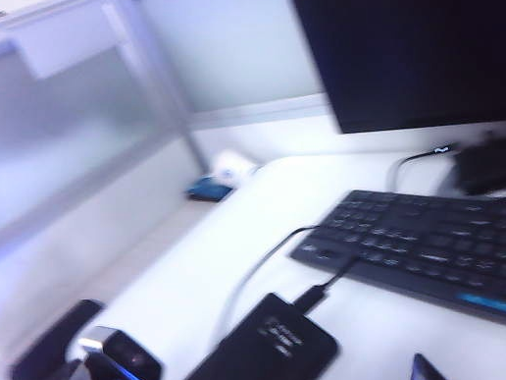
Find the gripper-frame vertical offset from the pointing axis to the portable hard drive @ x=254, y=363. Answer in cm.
Move the gripper 17.0cm down.
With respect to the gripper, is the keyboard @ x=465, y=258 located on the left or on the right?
Easy: right.
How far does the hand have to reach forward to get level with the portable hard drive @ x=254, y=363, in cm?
It's 12.7cm.
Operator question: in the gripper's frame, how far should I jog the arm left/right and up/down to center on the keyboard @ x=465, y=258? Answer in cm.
It's 15.7cm right and 18.3cm down in the gripper's frame.
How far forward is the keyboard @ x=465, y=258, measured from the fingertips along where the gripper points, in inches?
About 9.8in along the axis.
